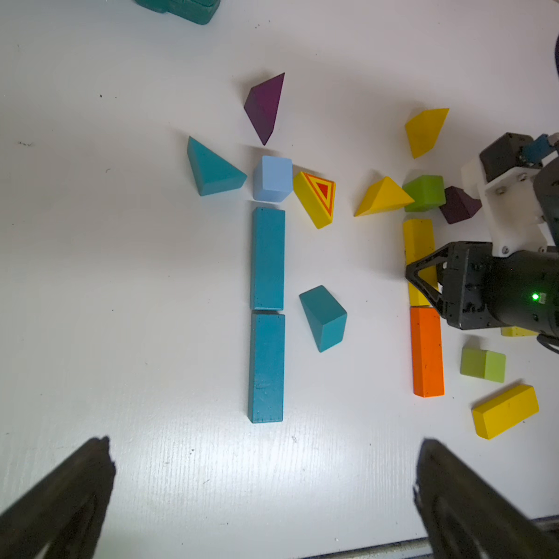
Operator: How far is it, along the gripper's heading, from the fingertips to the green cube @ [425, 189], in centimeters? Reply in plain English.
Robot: Depth-wise, along the approach, the green cube @ [425, 189] lies in front of the fingers by 27.8 centimeters.
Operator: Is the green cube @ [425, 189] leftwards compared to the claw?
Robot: no
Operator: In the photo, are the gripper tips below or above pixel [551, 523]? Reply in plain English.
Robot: In the photo, the gripper tips are above pixel [551, 523].
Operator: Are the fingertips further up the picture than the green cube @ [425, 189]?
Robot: No.
